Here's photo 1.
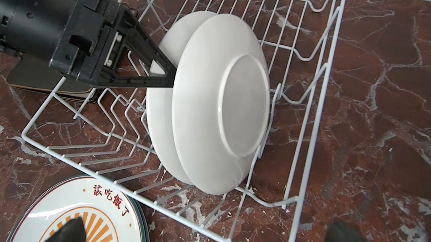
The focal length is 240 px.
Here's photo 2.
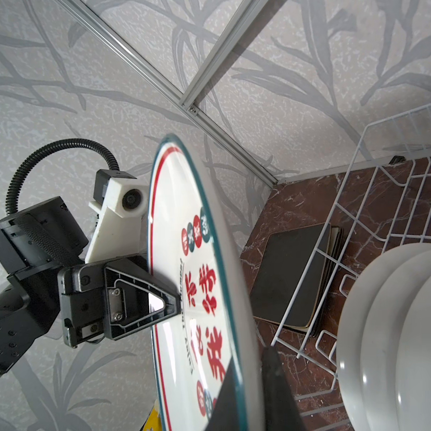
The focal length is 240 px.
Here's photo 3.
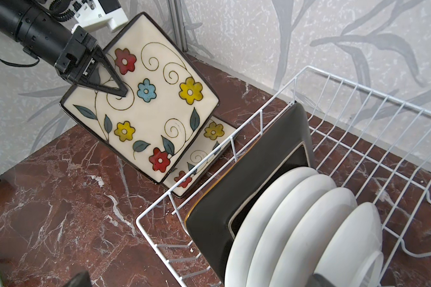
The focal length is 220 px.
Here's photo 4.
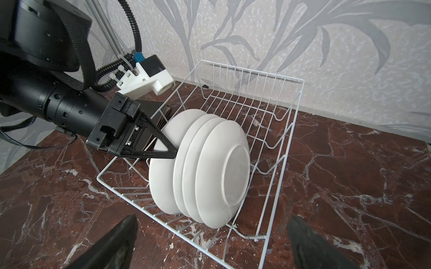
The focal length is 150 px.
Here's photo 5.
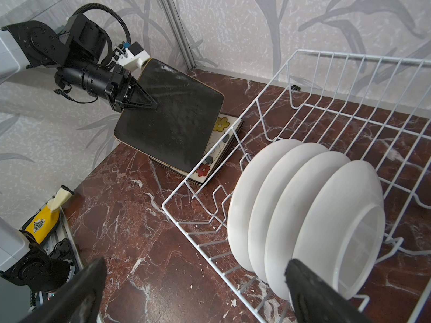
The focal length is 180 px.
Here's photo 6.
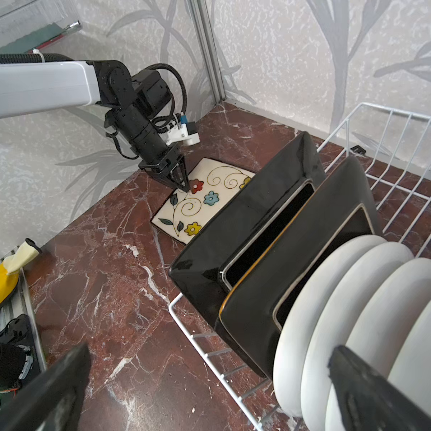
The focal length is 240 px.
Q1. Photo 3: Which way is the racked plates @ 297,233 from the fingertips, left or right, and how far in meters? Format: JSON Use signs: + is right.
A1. {"right_m": 0.102}

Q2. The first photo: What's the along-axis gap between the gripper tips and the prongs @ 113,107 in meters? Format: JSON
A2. {"result_m": 0.326}

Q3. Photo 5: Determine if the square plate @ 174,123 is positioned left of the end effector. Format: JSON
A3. {"result": true}

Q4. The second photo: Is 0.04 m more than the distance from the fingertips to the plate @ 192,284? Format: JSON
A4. {"result": false}

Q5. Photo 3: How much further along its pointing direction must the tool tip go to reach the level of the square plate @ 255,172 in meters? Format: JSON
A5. {"result_m": 0.137}

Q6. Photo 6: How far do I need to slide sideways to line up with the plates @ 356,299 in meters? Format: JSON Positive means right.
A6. {"right_m": 0.123}

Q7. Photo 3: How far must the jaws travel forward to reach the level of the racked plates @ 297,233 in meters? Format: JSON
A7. {"result_m": 0.096}

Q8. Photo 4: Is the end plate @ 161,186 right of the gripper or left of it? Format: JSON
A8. {"result": "left"}

